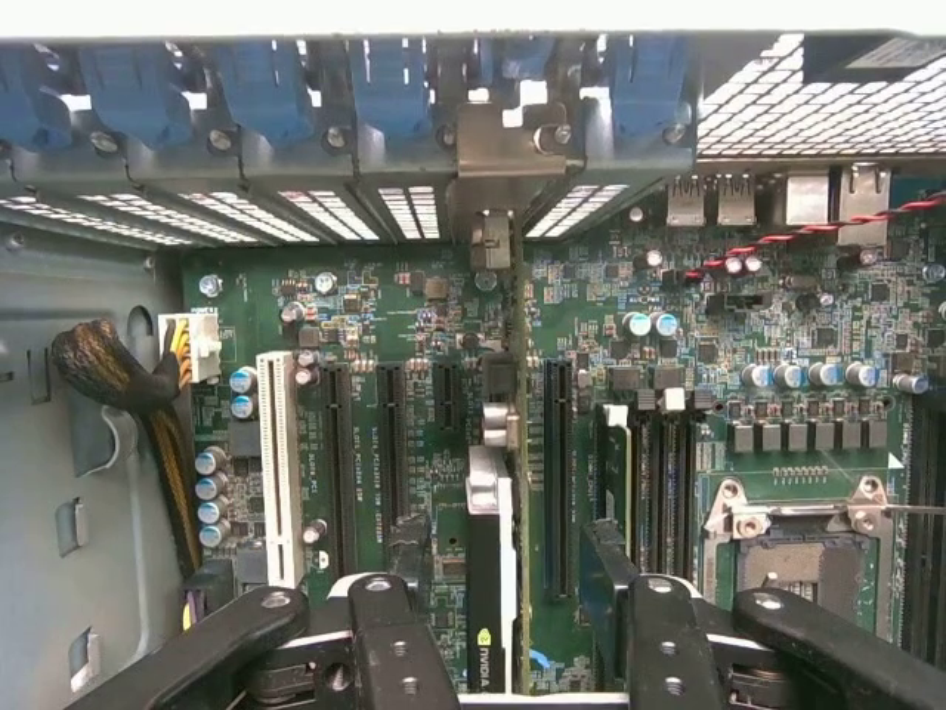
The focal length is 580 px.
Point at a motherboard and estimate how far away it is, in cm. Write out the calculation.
Location: (725, 413)
Edges: (202, 478), (910, 433)
Size in pixels = sqrt((910 - 202)^2 + (478 - 433)^2) = 709 px
Real size ≈ 27.1 cm
Depth = focal length * real size / size in pixels = 580 * 27.1 / 709 = 22.2 cm
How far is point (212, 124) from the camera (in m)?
0.101
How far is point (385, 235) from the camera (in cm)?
19.0
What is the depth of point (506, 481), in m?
0.151
